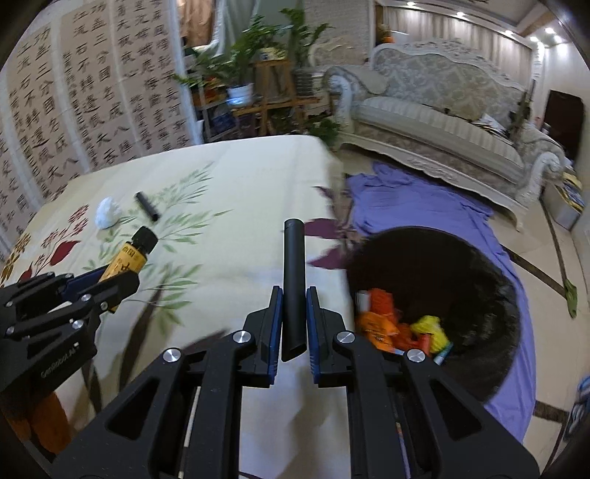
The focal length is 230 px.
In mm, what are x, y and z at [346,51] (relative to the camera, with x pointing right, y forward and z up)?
(824, 2624, 2968)

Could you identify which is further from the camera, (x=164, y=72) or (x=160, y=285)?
(x=164, y=72)

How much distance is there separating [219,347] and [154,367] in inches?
0.98

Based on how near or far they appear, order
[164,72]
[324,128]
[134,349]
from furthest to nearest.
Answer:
[324,128] > [164,72] > [134,349]

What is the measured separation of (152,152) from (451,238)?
1.26 metres

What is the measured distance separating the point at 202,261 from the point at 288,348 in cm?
12.4

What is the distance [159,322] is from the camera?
15.0 cm

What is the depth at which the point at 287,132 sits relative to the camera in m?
1.46

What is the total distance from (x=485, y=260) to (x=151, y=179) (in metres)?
0.55

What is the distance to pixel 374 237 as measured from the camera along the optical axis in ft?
0.96

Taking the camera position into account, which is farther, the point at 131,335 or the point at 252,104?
the point at 252,104

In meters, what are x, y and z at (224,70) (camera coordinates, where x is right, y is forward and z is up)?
(-0.423, 1.051, 1.010)

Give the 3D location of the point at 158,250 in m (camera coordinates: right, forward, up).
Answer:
(-0.142, 0.206, -0.013)

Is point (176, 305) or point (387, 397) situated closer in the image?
point (387, 397)

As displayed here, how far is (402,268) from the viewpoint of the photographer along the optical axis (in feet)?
1.07

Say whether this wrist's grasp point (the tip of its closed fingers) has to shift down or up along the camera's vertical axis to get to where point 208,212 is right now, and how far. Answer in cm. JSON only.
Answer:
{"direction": "up", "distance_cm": 6.5}

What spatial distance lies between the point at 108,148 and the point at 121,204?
84.0 cm

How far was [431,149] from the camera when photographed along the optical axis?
1229mm

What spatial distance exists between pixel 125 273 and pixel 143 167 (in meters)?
0.35

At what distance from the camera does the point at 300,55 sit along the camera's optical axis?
1070 millimetres

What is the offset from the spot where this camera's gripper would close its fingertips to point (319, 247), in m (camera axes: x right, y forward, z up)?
(0.020, 0.067, 0.029)

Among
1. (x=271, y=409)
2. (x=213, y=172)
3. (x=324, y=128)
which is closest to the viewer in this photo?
(x=271, y=409)

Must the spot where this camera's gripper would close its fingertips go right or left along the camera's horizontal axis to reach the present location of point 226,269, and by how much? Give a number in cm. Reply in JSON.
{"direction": "left", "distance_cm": 5.9}

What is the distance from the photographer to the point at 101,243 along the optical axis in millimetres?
219

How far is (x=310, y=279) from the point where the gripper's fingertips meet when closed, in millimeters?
46

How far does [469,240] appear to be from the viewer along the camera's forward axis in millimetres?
975

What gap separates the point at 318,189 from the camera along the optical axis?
10.20 inches
